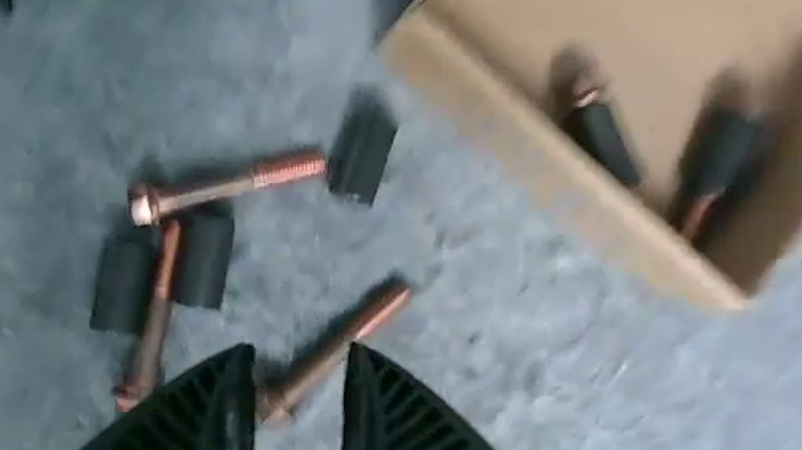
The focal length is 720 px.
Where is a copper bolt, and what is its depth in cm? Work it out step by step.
Location: (153, 202)
Edge pixels: (131, 207), (325, 166)
Span in pixels = sqrt((325 - 131)^2 + (207 - 166)^2) = 198 px
Physical span: about 7.3 cm
Depth = focal length * physical span / span in pixels = 720 * 7.3 / 198 = 26.5 cm
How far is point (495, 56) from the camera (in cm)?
28.1
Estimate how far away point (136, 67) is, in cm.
26.9
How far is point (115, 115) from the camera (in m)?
0.269
